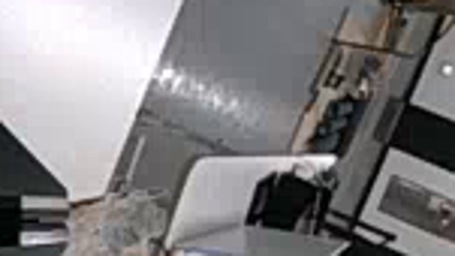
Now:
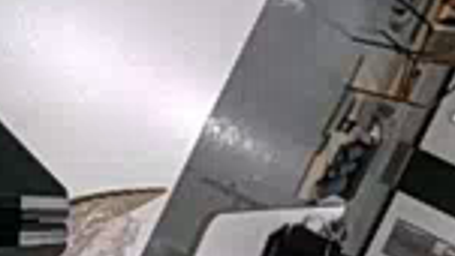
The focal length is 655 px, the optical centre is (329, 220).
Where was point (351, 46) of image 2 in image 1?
out of view
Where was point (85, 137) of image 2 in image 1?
[31, 39]
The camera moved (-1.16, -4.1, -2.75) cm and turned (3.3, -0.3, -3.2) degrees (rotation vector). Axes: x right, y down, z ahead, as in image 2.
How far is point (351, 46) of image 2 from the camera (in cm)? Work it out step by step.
Match in image 1: out of view, so can't triangulate
Depth by eye ~ 422.0 cm
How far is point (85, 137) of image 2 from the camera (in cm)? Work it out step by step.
Match in image 1: (31, 39)
Lens distortion: small
With the camera's turn undone = (31, 39) rotated by (-3.3, 0.3, 3.2) degrees = (49, 63)
Parallax in y = 63 - 137 = -74 px
Pixels from centre = 63 - 220 = -157 px
Depth = (focal length * move down - pixels from centre * move ahead) / parallax = (655 * (-4.1) - (-157) * (-2.75)) / (-74) = (-2685.5 - 431.75) / (-74) = -3117.25 / (-74) = 42.1 cm
